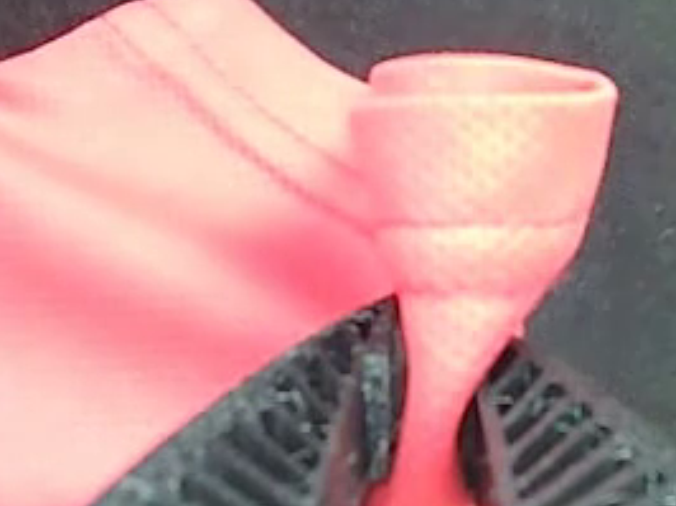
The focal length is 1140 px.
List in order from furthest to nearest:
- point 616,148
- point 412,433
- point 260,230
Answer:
point 616,148, point 260,230, point 412,433

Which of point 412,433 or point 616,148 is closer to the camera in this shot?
point 412,433

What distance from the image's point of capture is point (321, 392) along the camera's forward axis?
0.389ft

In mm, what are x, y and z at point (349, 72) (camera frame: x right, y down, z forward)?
(2, -32, 205)

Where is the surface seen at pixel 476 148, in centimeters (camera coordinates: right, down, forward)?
(1.5, -1.1, 12.0)

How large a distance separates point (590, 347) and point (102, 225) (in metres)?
0.096

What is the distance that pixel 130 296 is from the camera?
17.2 cm

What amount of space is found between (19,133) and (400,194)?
76mm

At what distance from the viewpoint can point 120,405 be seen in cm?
17.3

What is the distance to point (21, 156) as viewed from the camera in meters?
0.176

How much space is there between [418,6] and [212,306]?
2.68 inches

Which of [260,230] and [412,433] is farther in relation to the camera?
[260,230]

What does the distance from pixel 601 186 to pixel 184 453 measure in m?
0.122

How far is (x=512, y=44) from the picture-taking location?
20.2 centimetres

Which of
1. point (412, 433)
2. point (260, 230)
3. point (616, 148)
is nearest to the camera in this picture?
point (412, 433)

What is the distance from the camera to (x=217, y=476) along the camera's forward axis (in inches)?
4.14

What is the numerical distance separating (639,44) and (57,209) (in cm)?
10.3

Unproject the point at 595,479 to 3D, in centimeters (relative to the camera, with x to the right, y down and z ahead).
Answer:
(2.3, 2.0, 10.2)

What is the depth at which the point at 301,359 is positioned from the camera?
123 millimetres

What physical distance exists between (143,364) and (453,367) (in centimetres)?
6.2

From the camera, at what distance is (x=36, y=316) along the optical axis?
0.177 metres

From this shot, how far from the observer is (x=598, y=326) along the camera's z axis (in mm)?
216
